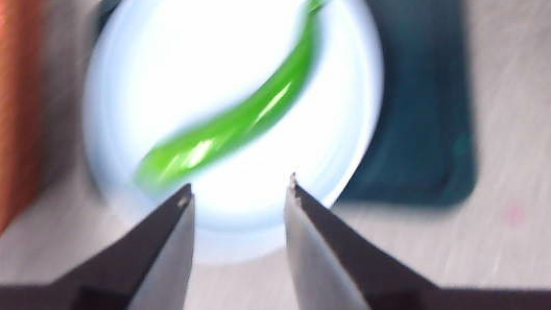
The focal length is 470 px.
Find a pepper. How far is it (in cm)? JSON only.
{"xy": [206, 142], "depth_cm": 28.5}
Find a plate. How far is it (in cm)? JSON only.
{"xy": [208, 25], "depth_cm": 32.3}
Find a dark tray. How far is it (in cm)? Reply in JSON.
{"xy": [416, 163], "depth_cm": 25.9}
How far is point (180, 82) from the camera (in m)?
0.332
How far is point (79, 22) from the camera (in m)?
0.384
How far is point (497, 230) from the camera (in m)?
0.241
